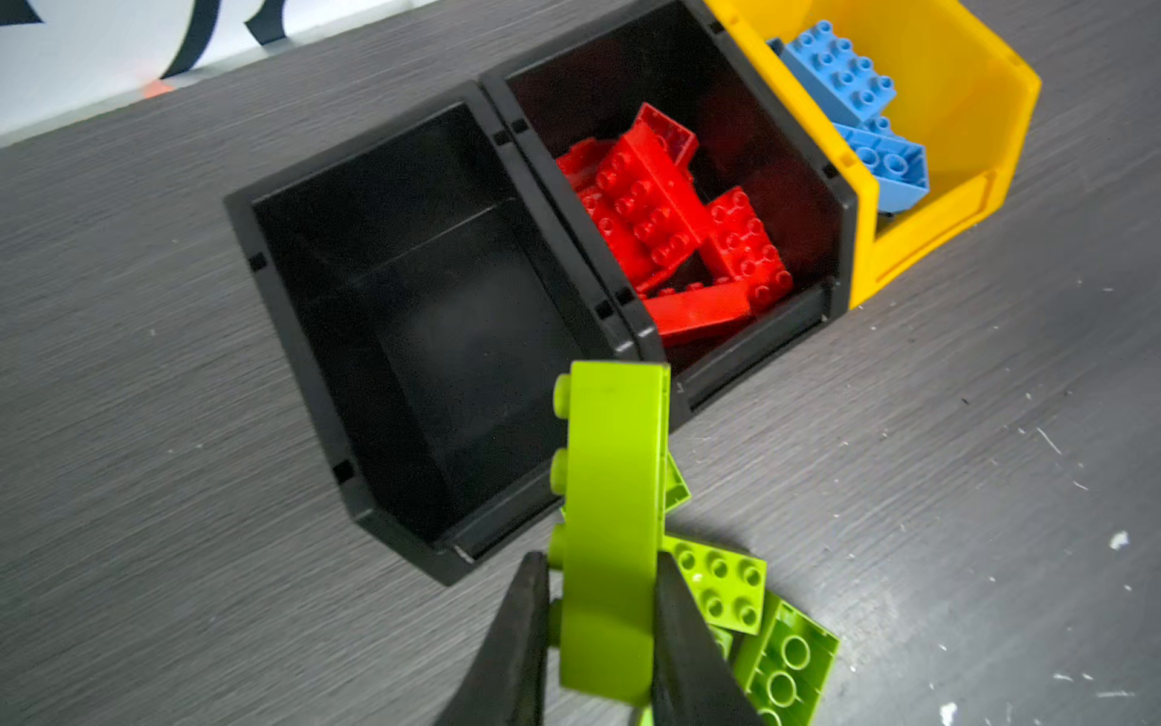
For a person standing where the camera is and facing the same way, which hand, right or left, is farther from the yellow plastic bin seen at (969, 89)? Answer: left
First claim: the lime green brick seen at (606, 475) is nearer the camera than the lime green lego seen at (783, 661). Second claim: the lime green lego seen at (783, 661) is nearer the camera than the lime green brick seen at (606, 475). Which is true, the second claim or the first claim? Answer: the first claim
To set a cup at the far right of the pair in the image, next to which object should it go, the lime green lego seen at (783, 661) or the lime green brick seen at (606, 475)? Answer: the lime green lego
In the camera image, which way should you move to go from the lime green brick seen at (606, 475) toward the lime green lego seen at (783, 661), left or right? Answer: right
